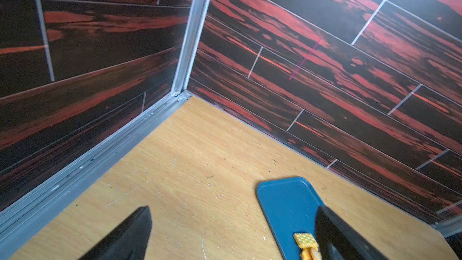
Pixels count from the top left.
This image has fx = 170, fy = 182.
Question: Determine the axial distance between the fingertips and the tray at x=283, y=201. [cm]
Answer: 26.0

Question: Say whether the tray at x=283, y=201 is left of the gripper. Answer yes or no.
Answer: no

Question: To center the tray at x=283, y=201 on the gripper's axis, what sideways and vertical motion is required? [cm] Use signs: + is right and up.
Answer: 14.7, -31.3

